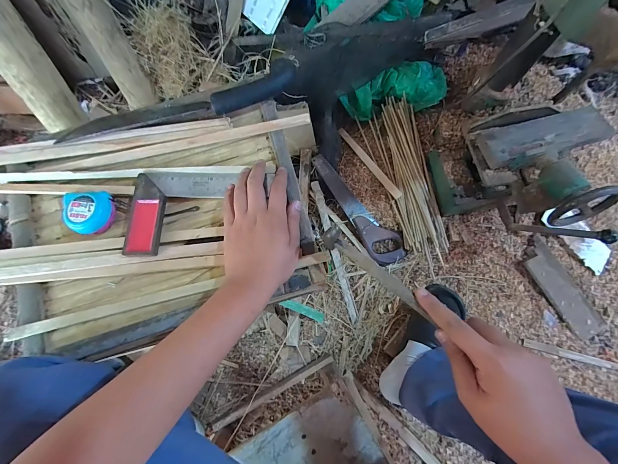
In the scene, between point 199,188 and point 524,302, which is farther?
point 524,302

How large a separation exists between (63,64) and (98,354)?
0.955 meters

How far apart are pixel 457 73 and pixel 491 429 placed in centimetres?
92.8

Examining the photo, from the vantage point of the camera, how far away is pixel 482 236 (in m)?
0.759

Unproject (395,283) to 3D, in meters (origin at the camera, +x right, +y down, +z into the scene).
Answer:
(0.100, 0.059, 0.332)

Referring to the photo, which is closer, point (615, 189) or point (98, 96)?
point (615, 189)

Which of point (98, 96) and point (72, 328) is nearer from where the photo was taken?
point (72, 328)

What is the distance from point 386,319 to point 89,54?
1.153 metres

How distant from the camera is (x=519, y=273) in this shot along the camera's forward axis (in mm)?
764

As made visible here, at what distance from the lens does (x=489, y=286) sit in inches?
29.81

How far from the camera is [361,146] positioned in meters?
0.823

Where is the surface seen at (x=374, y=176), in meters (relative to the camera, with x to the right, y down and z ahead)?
(0.178, -0.150, 0.786)

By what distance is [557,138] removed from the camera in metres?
0.620

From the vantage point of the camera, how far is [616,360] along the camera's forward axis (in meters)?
0.710

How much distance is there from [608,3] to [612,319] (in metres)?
0.737

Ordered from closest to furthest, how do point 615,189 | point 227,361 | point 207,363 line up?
point 207,363, point 615,189, point 227,361

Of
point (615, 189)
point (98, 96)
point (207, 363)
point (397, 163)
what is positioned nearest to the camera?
point (207, 363)

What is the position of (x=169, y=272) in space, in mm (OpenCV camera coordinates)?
(-189, 54, 390)

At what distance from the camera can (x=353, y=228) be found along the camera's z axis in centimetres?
76.7

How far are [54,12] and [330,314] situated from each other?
3.522ft

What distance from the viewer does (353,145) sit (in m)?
0.819

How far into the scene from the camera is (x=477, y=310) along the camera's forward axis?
0.749m

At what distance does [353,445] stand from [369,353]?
0.825 feet
